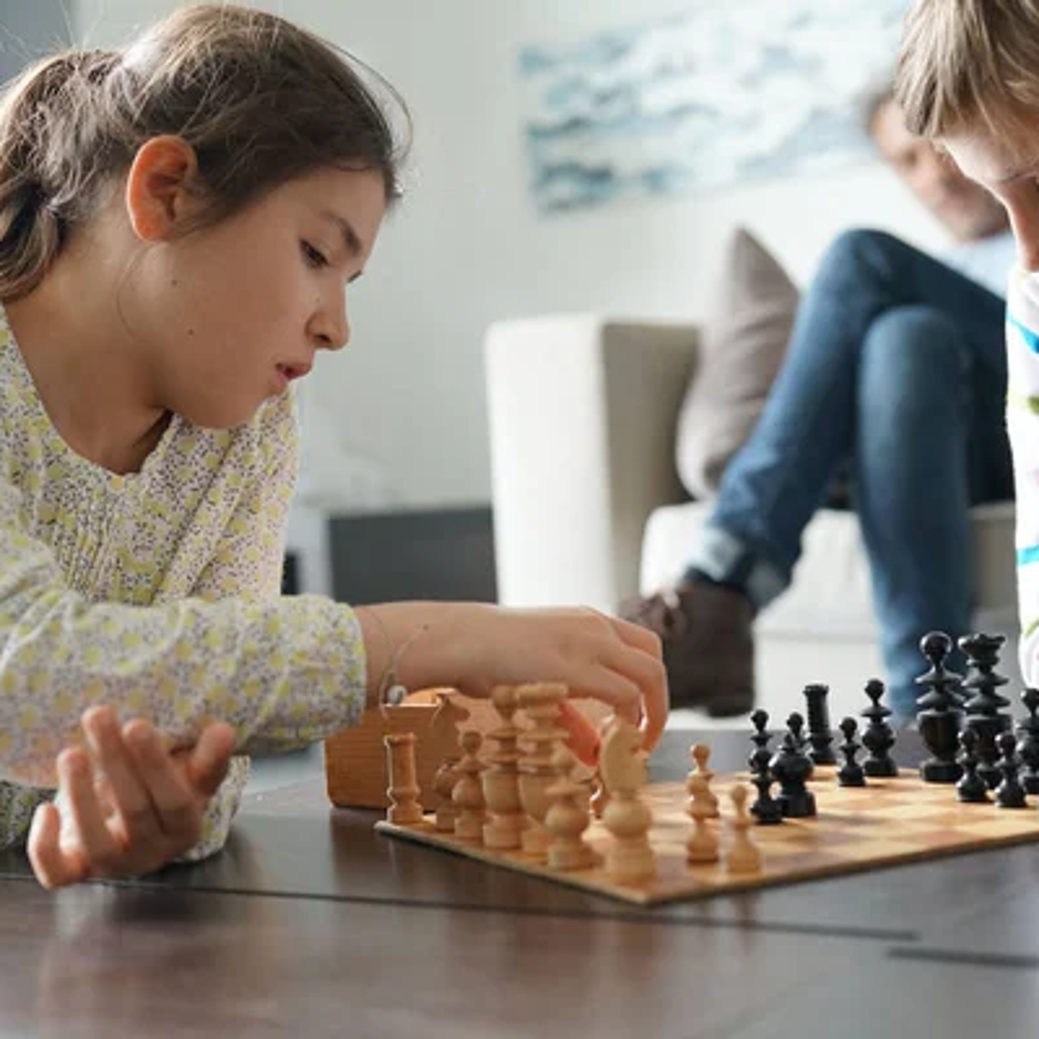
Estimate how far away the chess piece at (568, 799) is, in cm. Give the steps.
Endpoints: (557, 742), (564, 871)
Real span ≈ 6.7 cm
Span in pixels = √((564 − 557)² + (871 − 742)²) = 129 px
Focal length ≈ 1870 px
Depth = focal length × real span ÷ span in pixels = 1870 × 6.7 ÷ 129 = 97.1 cm
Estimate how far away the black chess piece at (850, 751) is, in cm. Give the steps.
Endpoints: (843, 718), (853, 787)
Real span ≈ 4.6 cm
Span in pixels = √((853 − 843)² + (787 − 718)²) = 70 px
Depth = focal length × real span ÷ span in pixels = 1870 × 4.6 ÷ 70 = 122.9 cm
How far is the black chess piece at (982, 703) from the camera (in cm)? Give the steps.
Endpoints: (982, 633), (992, 789)
Real span ≈ 10.2 cm
Span in pixels = √((992 − 982)² + (789 − 633)²) = 156 px
Depth = focal length × real span ÷ span in pixels = 1870 × 10.2 ÷ 156 = 122.3 cm
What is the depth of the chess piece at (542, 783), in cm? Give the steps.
Endpoints: (541, 683), (541, 860)
Real span ≈ 9.4 cm
Span in pixels = 860 − 683 = 177 px
Depth = focal length × real span ÷ span in pixels = 1870 × 9.4 ÷ 177 = 99.3 cm
